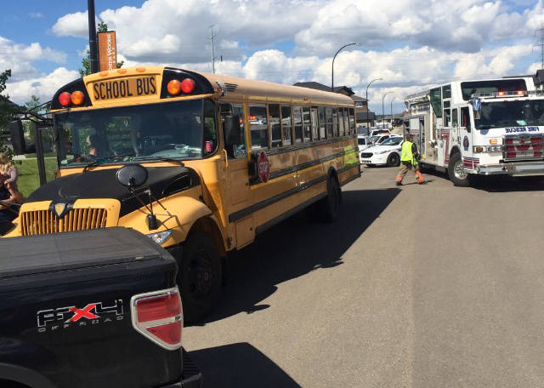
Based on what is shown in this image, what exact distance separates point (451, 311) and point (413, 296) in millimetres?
594

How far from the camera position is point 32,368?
2229 mm

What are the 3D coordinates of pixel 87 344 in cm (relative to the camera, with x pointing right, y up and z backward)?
(-77, -63, -235)

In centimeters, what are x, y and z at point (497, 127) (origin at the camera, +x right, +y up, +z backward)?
(604, 179, -1505)

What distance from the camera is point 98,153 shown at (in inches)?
245

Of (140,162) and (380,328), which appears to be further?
(140,162)

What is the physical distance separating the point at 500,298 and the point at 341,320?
5.83 feet

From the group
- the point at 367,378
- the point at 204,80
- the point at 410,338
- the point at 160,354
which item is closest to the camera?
the point at 160,354

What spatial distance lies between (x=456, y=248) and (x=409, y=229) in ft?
5.79

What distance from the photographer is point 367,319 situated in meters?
5.36

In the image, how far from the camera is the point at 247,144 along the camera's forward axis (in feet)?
23.1

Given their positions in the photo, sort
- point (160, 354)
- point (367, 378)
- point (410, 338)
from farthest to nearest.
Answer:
point (410, 338) → point (367, 378) → point (160, 354)

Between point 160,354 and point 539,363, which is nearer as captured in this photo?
point 160,354

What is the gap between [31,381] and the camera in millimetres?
2223

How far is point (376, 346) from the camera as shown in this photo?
15.3 feet

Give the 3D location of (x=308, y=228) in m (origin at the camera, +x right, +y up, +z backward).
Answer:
(0.70, -0.67, -10.93)

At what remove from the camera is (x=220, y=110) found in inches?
242

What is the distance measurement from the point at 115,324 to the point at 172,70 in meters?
4.10

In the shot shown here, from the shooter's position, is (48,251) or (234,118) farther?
(234,118)

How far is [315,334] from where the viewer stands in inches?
198

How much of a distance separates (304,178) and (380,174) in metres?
13.7

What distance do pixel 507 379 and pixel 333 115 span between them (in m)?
8.19

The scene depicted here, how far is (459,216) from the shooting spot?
11219mm
